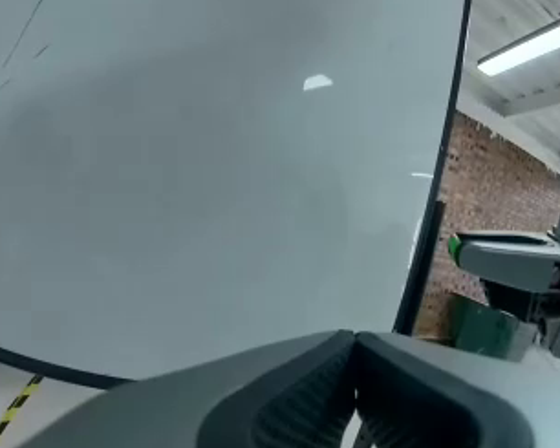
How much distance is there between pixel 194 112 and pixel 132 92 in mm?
71

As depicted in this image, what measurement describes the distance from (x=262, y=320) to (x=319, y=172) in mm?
208

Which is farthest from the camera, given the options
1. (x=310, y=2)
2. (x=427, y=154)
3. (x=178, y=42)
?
(x=427, y=154)

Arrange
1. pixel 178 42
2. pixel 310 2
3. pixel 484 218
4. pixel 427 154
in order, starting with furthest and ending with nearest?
pixel 484 218, pixel 427 154, pixel 310 2, pixel 178 42

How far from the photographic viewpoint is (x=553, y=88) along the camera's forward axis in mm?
1807

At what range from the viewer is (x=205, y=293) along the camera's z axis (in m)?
0.336

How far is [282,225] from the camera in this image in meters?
0.353

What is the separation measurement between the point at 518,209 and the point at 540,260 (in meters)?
3.795

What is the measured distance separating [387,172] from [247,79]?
24.1cm

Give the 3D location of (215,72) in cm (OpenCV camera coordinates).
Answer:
(-8.1, -17.0, 29.5)

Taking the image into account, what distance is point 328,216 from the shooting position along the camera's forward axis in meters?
0.373

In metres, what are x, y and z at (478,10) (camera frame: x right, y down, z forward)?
(1.530, -1.761, 1.455)

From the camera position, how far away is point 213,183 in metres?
0.318

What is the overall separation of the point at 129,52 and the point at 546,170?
4.626 meters

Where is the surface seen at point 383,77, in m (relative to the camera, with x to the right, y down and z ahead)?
(0.150, -0.225, 0.364)

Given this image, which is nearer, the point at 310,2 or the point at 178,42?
the point at 178,42

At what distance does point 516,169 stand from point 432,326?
2279 mm

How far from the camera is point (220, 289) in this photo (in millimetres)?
341

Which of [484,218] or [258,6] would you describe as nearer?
[258,6]

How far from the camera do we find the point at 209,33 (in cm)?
28.3

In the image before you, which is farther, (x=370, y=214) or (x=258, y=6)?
(x=370, y=214)

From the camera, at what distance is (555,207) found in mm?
2791

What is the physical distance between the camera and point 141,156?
289mm
